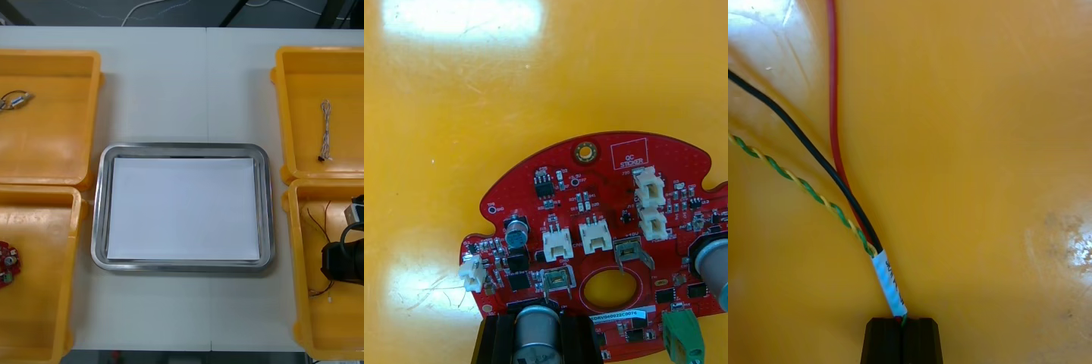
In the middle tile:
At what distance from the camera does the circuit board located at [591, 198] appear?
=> The circuit board located at [591, 198] sits about 8.6 centimetres away.
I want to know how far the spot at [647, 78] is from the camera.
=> It's about 9.0 centimetres away.
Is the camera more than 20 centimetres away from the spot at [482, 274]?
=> no
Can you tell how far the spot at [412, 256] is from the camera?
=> About 10.7 centimetres from the camera.
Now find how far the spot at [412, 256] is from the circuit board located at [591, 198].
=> The distance is about 6.9 centimetres.
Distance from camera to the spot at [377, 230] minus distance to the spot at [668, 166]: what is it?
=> By about 2.1 centimetres.
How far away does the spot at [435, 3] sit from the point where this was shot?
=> The camera is 8.5 centimetres from the spot at [435, 3].
